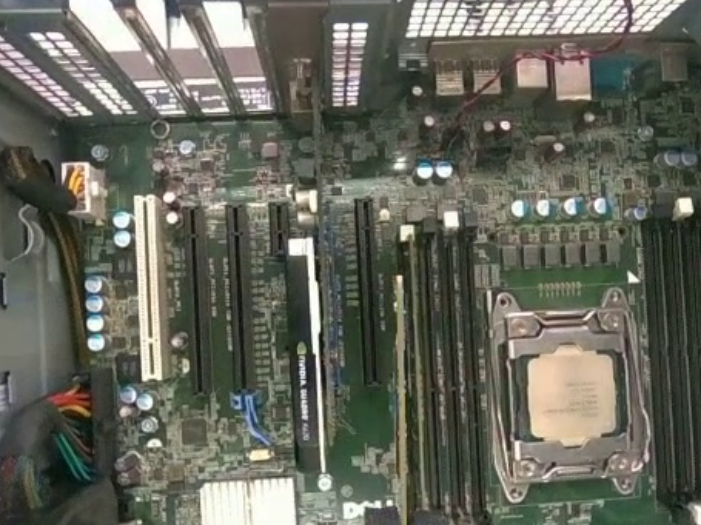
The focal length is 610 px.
1. is point (20, 30) closer than 0.09 meters to the camera
A: No B: Yes
A
2. Which of point (96, 448) and point (678, 182) is at the greater distance from the camera?
A: point (678, 182) B: point (96, 448)
A
3. At what distance from the camera does point (336, 499) appear?
A: 0.18 meters B: 0.47 meters C: 0.29 meters
C
4. So how far away from us is point (697, 231) in this picture?
A: 0.17 meters B: 0.10 meters C: 0.05 meters D: 0.30 meters
D
5. What distance separates point (348, 268) from the camera?
A: 0.65 meters B: 0.30 meters
B
6. distance camera point (472, 182)
A: 0.30 meters B: 0.17 meters C: 0.55 meters D: 0.09 meters
A
7. Tell me the distance between point (20, 30) and point (96, 448).
A: 0.17 meters B: 0.12 meters
A
